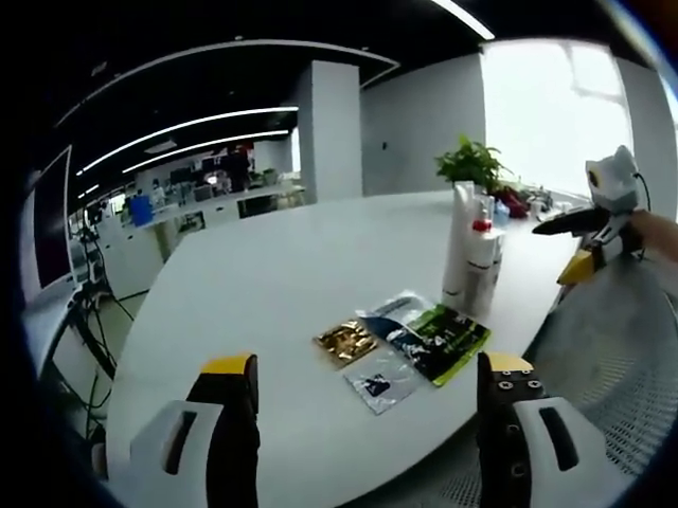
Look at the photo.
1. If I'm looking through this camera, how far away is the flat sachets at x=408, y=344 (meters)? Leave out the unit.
0.258
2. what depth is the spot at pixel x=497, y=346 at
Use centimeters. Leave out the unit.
23.6
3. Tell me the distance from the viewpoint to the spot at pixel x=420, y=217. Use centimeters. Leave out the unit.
85.0
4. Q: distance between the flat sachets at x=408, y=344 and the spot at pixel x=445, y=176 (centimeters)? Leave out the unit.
100.1
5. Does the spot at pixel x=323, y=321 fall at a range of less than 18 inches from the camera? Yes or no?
Yes
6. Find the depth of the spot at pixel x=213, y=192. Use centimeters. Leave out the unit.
359.9
